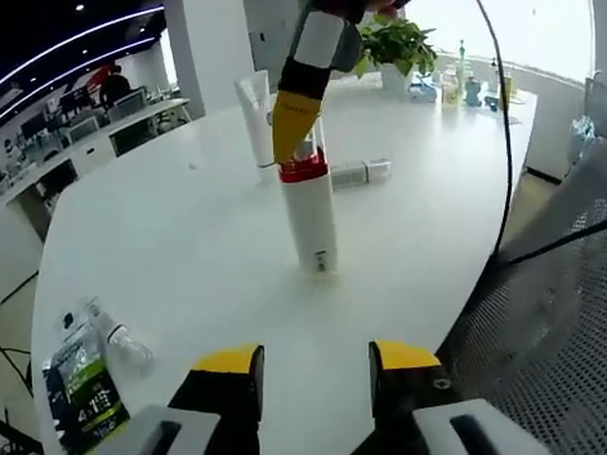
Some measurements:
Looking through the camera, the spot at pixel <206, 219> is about 0.4 meters away.
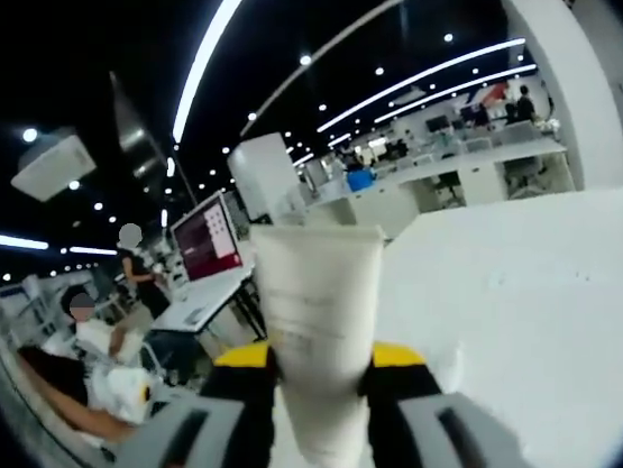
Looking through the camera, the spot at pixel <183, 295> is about 0.7 meters away.
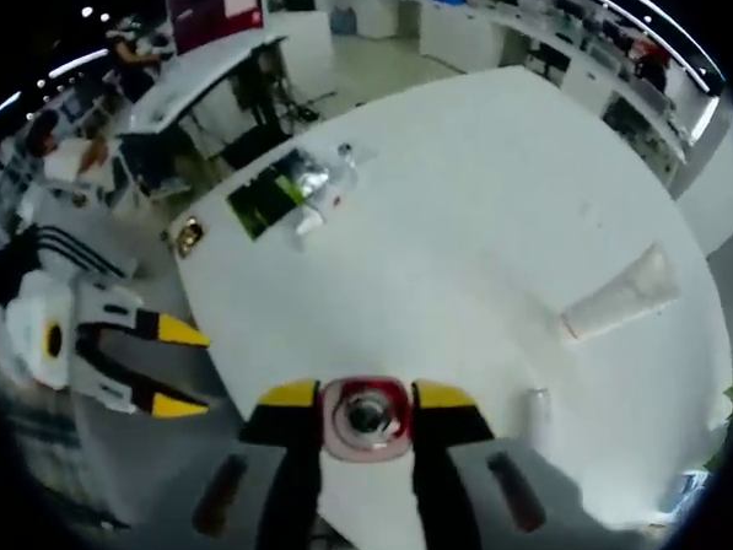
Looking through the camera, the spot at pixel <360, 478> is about 0.2 meters away.
